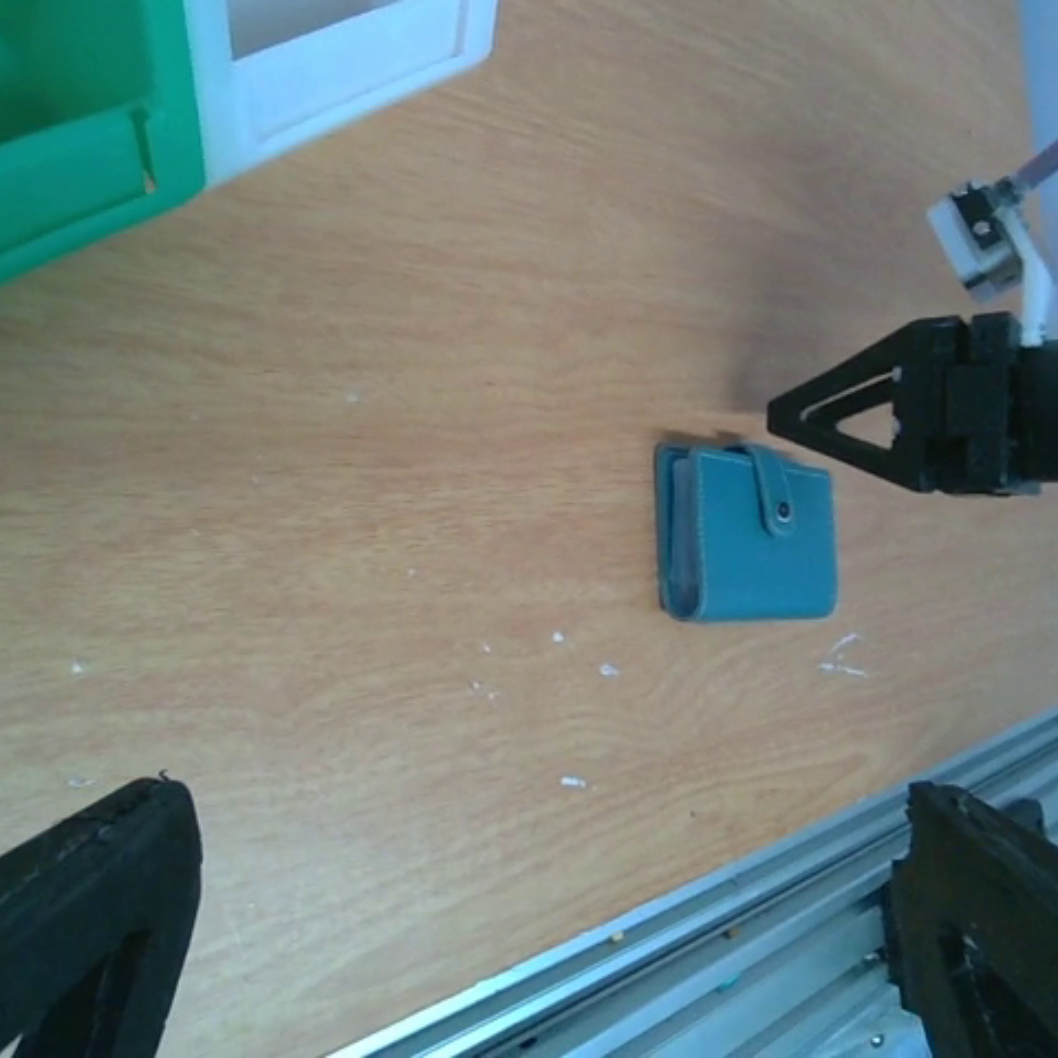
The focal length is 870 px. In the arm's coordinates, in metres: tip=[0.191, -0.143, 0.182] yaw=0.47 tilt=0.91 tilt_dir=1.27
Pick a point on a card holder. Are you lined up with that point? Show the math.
Card holder: pixel (746, 516)
Where the gripper would land if it went straight down: (102, 722)
Offset right in the image ≈ 0.248 m
Offset up in the image ≈ 0.079 m
Image right, in the arm's axes = (cos(yaw), sin(yaw)) = (cos(0.47), sin(0.47)) = (0.892, 0.453)
Image up, in the arm's axes = (-sin(yaw), cos(yaw)) = (-0.453, 0.892)
Move = offset right × image right + offset up × image up = 0.248 × (0.892, 0.453) + 0.079 × (-0.453, 0.892) = (0.185, 0.183) m
Target = tip + move = (0.191, -0.143) + (0.185, 0.183) = (0.376, 0.040) m
Length of the move = √(0.185² + 0.183²) = 0.260 m
Lined up (within 0.02 m)? 0.260 ≥ 0.02, so no
